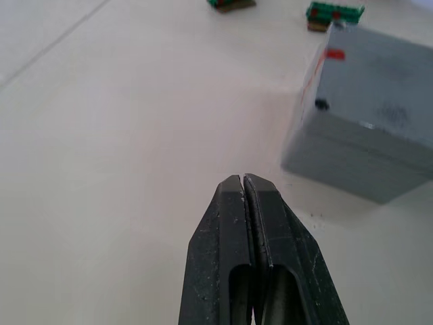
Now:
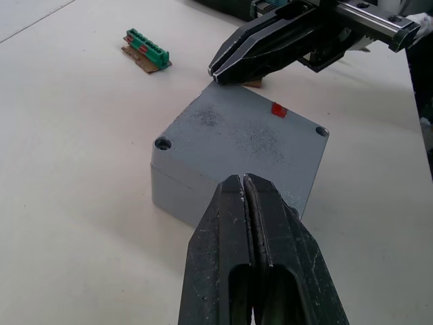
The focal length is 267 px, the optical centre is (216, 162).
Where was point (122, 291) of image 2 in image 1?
hidden
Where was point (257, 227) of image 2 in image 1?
on the gripper
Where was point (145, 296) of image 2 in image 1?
hidden
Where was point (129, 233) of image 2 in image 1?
hidden
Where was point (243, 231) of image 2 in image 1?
on the gripper
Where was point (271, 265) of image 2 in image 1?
on the gripper
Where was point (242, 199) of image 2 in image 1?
on the gripper
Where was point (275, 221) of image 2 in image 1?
on the gripper
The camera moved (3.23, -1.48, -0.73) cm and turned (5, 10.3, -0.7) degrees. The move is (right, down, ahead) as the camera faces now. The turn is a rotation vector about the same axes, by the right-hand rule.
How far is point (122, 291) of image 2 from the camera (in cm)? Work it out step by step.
Match in image 1: hidden, so can't triangulate
Depth by eye: about 11.9 cm
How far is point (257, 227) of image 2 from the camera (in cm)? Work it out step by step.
Match in image 1: it moves with the camera, so can't triangulate
Depth by eye: about 6.5 cm
